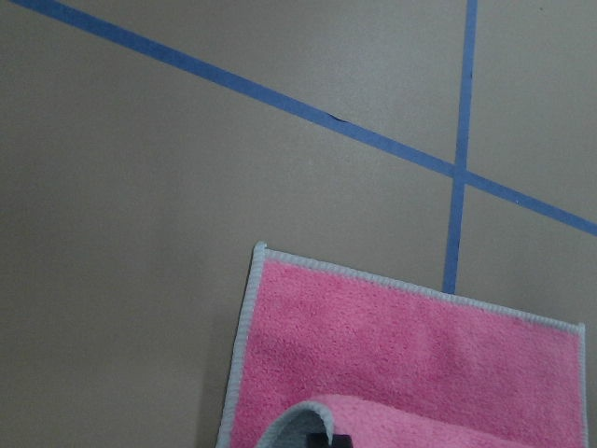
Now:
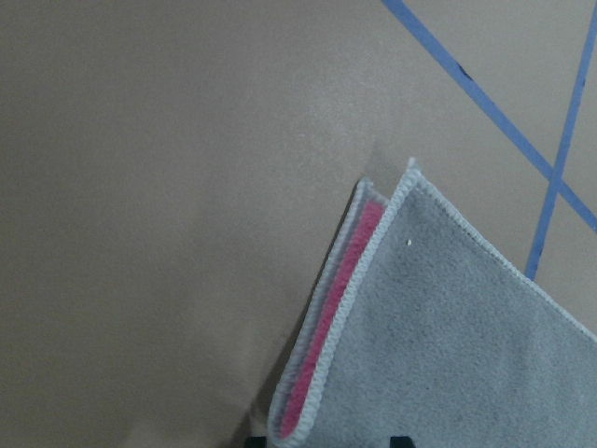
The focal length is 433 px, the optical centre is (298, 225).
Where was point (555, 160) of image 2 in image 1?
[455, 156]
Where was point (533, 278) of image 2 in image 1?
[455, 269]
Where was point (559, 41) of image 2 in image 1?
[433, 49]
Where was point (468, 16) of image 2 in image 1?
[329, 69]
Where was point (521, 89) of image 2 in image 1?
[401, 108]
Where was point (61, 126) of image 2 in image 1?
[7, 288]
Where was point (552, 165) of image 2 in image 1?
[453, 162]
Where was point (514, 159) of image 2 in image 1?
[408, 172]
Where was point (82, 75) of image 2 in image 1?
[13, 247]
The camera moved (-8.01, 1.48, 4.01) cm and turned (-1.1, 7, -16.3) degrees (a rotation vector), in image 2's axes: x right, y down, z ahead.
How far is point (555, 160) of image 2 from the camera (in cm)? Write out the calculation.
In image 1: (455, 156)
Lens distortion: small
Corrected for the turn = (455, 156) rotated by (1.1, -7, 16.3) degrees = (412, 188)
Disparity in x = 412 - 555 = -143 px
Pixels from centre = 412 - 298 = 114 px
Depth = (focal length × move right - pixels from centre × move ahead) / disparity = (433 × (-8.01) - 114 × 4.01) / (-143) = (-3468.33 - 457.14) / (-143) = -3925.47 / (-143) = 27.5 cm
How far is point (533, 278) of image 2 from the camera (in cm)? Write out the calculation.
In image 1: (455, 269)
Lens distortion: small
Corrected for the turn = (455, 269) rotated by (1.1, -7, 16.3) degrees = (381, 293)
Disparity in x = 381 - 533 = -152 px
Pixels from centre = 381 - 298 = 83 px
Depth = (focal length × move right - pixels from centre × move ahead) / disparity = (433 × (-8.01) - 83 × 4.01) / (-152) = (-3468.33 - 332.83) / (-152) = -3801.16 / (-152) = 25.0 cm
